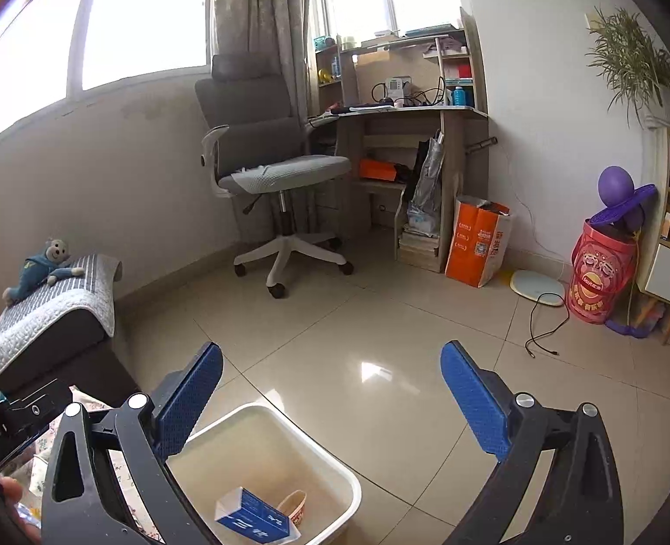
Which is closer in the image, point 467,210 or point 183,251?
point 467,210

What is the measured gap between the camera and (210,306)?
3.410 ft

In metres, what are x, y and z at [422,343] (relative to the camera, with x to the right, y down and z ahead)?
(0.267, 0.217, 0.773)

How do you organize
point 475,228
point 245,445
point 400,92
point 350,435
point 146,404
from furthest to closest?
point 400,92 > point 475,228 > point 350,435 > point 245,445 > point 146,404

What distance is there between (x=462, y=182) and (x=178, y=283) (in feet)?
4.677

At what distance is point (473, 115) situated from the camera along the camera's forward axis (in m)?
0.855

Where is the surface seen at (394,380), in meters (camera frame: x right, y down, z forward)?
(0.158, 0.288, 0.666)

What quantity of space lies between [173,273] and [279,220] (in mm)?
634

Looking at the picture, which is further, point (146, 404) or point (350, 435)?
point (350, 435)

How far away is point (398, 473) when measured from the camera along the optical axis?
438 millimetres

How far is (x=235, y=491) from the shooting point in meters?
0.325

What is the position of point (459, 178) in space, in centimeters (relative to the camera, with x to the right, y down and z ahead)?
(52.6, -39.3, 100.5)

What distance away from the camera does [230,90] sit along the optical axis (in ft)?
3.240

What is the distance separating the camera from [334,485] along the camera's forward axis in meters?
0.314

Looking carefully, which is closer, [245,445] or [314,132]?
[245,445]

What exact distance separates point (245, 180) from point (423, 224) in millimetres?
743

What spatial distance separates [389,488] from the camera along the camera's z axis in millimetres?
408

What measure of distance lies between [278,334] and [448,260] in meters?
0.734

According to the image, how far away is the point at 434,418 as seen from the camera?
54.6 cm

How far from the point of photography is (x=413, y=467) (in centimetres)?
44.5

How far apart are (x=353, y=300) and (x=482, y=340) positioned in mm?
492

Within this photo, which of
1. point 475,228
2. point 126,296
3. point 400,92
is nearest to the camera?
point 475,228

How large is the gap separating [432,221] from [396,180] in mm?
360
